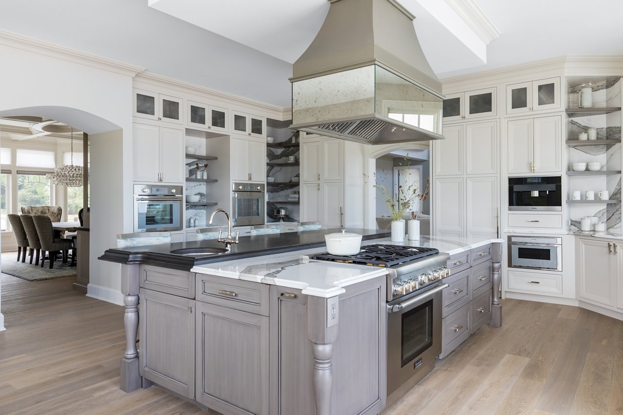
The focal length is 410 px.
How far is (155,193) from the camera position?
5.05 metres

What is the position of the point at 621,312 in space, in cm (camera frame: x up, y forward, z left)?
(-105, 405, -309)

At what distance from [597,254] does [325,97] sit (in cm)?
360

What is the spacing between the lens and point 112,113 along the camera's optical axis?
4.58 metres

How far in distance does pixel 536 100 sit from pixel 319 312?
4.33m

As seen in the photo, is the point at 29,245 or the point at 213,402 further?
the point at 29,245

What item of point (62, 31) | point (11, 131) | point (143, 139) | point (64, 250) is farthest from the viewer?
point (11, 131)

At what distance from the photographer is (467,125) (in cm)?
514

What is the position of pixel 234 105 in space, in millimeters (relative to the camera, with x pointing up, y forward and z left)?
(1560, 6215, 1173)

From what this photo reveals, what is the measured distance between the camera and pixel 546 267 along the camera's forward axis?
4.70m

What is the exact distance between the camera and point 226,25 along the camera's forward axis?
296 centimetres

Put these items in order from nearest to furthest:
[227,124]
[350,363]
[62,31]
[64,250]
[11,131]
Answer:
[350,363]
[62,31]
[227,124]
[64,250]
[11,131]

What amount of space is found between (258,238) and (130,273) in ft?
3.61

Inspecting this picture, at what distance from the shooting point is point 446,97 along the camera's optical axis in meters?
5.33

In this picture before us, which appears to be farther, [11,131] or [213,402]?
[11,131]

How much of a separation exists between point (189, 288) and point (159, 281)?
29 centimetres

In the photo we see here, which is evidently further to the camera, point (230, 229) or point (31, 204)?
point (31, 204)

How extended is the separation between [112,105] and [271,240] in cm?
273

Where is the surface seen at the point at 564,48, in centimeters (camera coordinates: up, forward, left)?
(169, 432, -269)

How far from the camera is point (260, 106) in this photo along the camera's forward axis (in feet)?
21.7

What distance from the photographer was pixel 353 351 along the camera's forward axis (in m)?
1.96

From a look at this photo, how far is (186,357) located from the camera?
232 cm

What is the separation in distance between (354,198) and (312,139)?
1.22 metres
